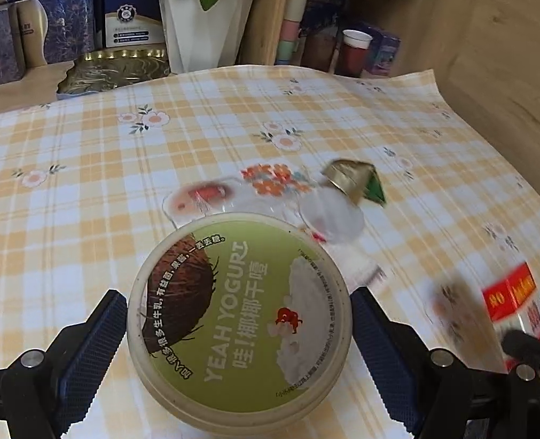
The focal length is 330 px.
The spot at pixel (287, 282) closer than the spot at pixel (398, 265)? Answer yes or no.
Yes
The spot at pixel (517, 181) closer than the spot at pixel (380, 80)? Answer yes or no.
Yes
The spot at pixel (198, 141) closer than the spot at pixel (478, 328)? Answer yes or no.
No
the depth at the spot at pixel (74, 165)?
31.8 cm
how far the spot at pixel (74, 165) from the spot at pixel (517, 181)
75.9 cm
